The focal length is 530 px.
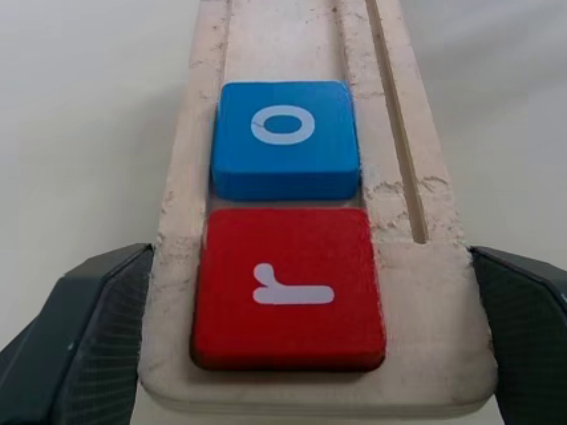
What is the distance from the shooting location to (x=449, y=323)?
0.291ft

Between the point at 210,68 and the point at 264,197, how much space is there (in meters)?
0.048

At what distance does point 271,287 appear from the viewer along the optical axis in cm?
8.8

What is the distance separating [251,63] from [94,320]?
3.76 inches

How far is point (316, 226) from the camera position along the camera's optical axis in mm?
98

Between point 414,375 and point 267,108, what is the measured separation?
0.219 feet

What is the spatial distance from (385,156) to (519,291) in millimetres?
48

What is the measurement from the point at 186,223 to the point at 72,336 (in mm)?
43

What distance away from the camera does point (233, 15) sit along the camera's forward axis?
0.158 meters

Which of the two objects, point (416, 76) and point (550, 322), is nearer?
point (550, 322)

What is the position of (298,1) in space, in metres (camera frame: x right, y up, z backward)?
(0.005, 0.066, -0.166)

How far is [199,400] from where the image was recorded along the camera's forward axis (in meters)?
0.082

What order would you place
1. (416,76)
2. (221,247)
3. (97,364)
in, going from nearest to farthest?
(97,364)
(221,247)
(416,76)

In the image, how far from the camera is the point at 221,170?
0.349 ft

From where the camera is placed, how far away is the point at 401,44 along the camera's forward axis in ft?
0.470

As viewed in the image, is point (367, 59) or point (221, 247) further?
point (367, 59)

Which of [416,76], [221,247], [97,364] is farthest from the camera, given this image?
[416,76]

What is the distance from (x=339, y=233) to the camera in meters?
0.097

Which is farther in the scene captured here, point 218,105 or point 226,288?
point 218,105

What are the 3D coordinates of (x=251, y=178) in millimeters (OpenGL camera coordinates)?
(-6, 7, -106)

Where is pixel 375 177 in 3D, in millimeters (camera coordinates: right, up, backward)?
(20, 7, -114)

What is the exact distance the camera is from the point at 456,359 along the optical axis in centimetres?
8.4

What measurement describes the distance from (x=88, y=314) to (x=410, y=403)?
0.050 metres
